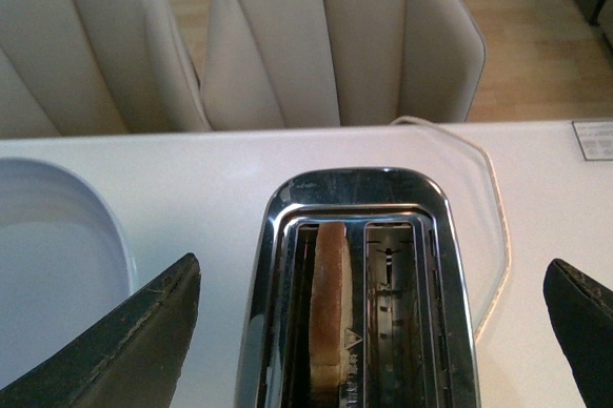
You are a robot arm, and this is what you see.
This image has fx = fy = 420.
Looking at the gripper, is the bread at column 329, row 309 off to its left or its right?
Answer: left
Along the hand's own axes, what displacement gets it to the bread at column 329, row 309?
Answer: left 1.3 cm; down 12.8 cm; forward 10.6 cm
